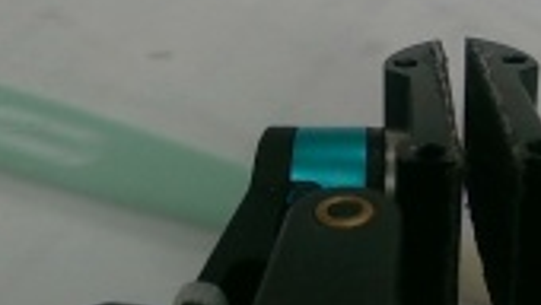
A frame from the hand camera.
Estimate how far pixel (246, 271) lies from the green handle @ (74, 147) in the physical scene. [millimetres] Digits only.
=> 74
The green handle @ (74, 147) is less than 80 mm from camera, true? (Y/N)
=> N
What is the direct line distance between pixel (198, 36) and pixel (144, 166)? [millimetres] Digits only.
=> 30
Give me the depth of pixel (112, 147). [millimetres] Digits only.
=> 138
